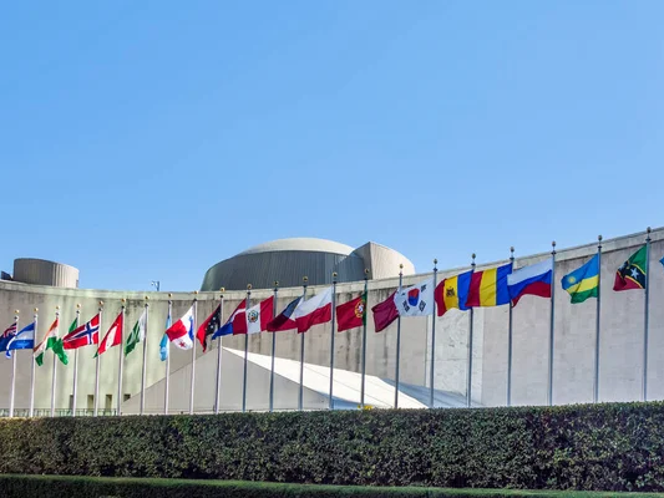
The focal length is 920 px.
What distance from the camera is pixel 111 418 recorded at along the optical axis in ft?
89.2

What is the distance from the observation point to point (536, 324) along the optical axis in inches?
1255

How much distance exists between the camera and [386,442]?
2181 cm

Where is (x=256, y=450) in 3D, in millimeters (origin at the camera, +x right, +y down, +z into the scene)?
(-1968, 5210, 23907)

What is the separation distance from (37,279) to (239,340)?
456 inches

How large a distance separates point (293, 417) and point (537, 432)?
6.56m

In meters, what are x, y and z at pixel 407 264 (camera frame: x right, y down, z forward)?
(4.02, 0.83, 48.87)

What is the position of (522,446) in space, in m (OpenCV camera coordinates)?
(4.11, 4.25, 19.89)

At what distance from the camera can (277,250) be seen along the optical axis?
47.2m

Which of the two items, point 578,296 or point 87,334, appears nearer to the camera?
point 578,296

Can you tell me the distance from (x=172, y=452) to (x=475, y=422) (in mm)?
9176

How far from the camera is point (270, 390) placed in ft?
92.8

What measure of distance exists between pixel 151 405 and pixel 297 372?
5.89 m

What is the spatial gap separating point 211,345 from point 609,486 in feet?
86.1

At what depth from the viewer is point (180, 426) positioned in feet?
83.5

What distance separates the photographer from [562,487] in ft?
63.1

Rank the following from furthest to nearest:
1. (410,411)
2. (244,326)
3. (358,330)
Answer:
(358,330) → (244,326) → (410,411)

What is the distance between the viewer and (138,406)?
34348 mm

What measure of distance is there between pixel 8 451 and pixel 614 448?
19.2 metres

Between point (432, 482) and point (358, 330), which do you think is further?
point (358, 330)

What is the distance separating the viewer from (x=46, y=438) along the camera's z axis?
28193 millimetres

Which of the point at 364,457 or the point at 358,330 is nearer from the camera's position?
the point at 364,457

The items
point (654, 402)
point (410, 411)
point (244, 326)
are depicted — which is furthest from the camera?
point (244, 326)
